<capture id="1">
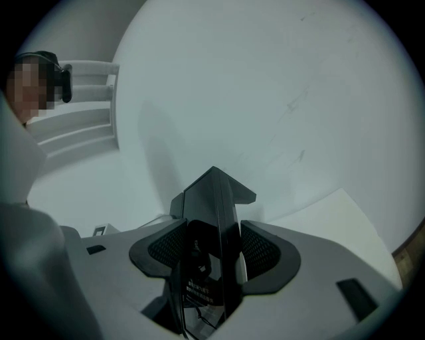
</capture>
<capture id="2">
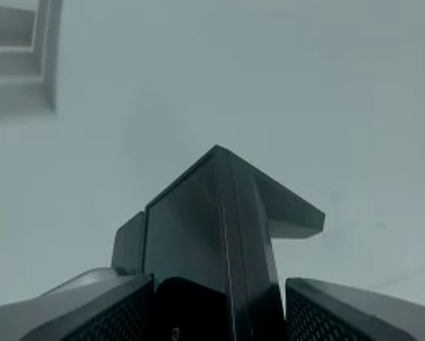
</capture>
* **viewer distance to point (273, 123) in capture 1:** 16.4 cm
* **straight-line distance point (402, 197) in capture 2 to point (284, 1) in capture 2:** 33.3 cm
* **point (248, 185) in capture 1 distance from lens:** 22.5 cm
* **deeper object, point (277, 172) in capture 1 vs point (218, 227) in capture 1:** point (277, 172) in capture 1
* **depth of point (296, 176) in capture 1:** 16.9 cm
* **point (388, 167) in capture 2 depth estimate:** 29.6 cm
